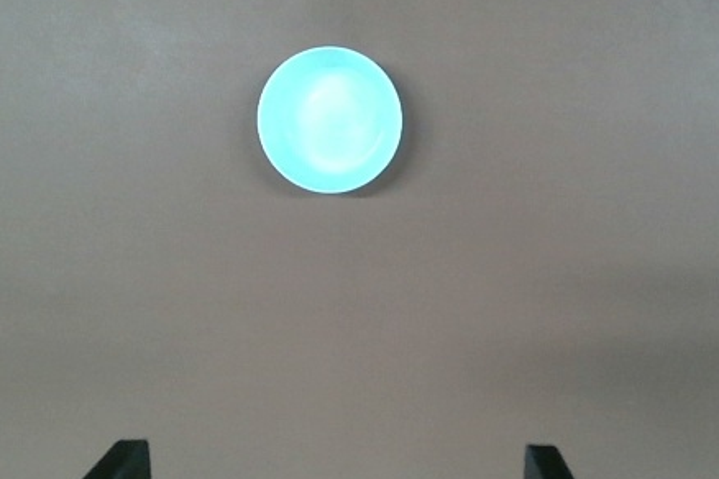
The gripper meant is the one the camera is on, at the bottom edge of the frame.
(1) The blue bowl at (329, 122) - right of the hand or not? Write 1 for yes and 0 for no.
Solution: 0
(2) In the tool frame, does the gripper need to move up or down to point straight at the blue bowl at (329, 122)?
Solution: up
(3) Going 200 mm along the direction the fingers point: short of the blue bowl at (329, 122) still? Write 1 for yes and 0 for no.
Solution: 1
